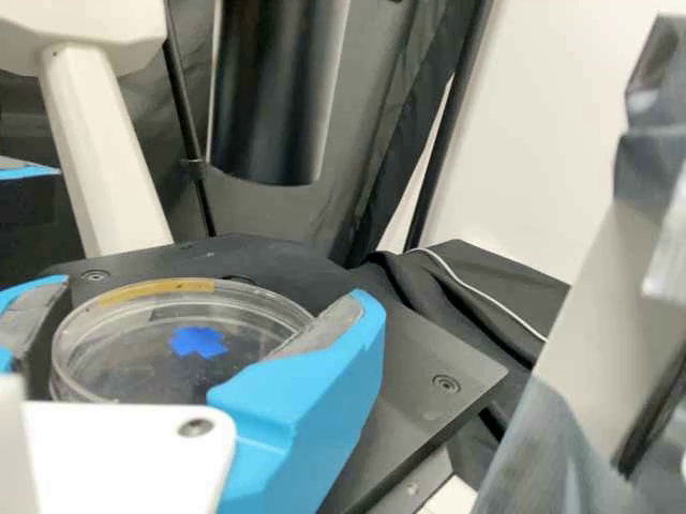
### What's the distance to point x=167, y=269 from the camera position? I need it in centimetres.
25

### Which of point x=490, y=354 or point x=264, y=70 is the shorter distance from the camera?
point x=264, y=70

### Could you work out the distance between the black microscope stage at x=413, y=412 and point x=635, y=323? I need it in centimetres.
12

